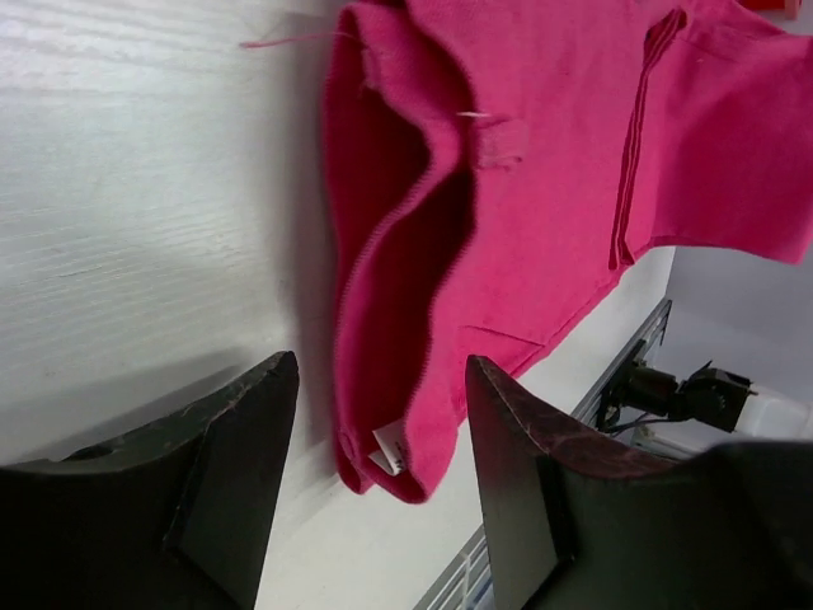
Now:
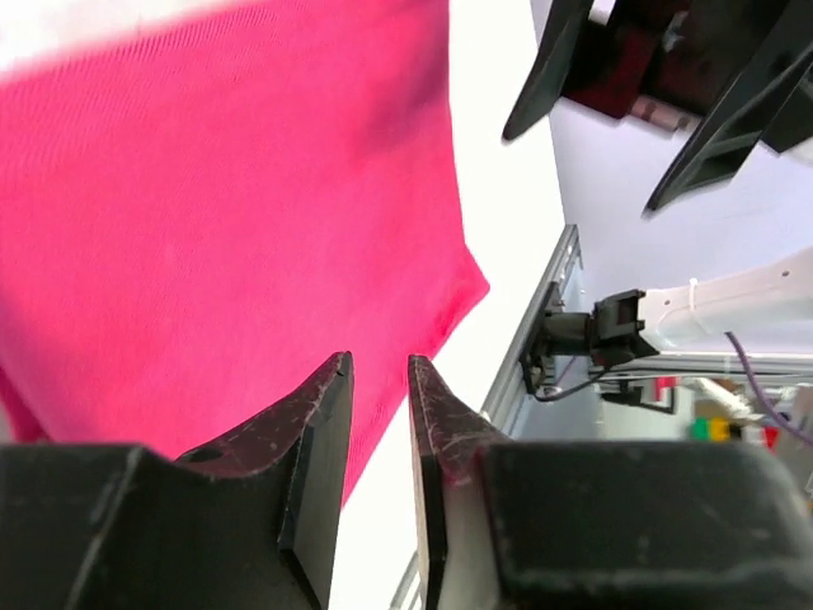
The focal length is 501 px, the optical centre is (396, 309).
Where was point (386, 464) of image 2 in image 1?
hidden
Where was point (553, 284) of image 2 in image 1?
[642, 341]
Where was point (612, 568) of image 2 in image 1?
on the gripper
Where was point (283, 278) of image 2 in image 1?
[540, 176]
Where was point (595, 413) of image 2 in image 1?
hidden
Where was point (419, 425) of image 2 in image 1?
on the gripper
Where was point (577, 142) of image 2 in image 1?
hidden
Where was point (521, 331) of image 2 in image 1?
[613, 366]
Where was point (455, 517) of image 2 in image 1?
on the gripper
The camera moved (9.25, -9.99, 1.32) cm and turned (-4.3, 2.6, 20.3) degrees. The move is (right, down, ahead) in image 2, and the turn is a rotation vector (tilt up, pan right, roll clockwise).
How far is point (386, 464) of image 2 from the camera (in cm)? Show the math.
Match in image 1: hidden, so can't triangulate
Estimated depth ~ 36.6 cm
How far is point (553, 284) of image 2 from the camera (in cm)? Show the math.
Match in image 1: (642, 341)
Lens distortion: small
Without the rotation = (642, 341) rotated by (4.3, -2.6, -20.3) degrees = (605, 222)
Parallax in y = 222 - 284 = -62 px
Pixels from centre = 222 - 309 = -87 px
Depth = (focal length * move down - pixels from centre * move ahead) / parallax = (501 * (-9.99) - (-87) * 1.32) / (-62) = (-5004.99 - (-114.84)) / (-62) = -4890.15 / (-62) = 78.9 cm
